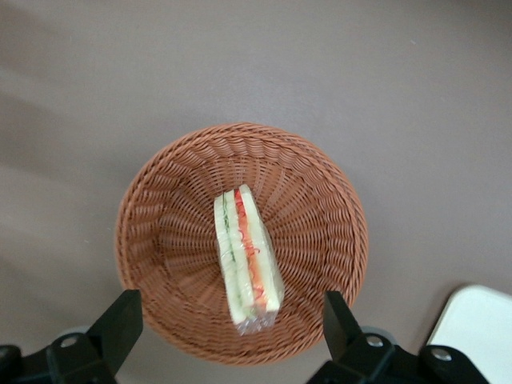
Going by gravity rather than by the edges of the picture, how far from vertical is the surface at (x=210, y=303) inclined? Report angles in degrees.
around 84 deg
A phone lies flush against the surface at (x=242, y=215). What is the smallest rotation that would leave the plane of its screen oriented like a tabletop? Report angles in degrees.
around 46 deg
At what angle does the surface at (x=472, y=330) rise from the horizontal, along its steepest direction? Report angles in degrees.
around 1 deg
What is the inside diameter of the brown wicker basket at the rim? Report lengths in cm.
around 27.3 cm
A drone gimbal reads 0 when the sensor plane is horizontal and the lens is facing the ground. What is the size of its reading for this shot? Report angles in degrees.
around 9 deg
